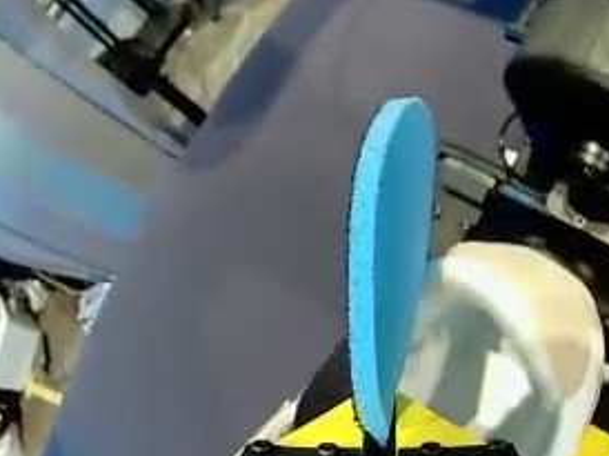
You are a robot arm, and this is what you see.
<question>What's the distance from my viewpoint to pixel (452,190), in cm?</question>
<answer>I'd estimate 18.4 cm.</answer>
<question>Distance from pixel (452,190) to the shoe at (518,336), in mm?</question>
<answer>About 99 mm, straight-line.</answer>
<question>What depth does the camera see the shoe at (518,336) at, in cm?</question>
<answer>9.4 cm from the camera.</answer>
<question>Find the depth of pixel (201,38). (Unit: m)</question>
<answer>That's 2.111 m.</answer>
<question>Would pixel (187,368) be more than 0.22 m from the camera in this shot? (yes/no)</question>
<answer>yes</answer>
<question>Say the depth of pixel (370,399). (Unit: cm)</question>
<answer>About 9.0 cm from the camera.</answer>
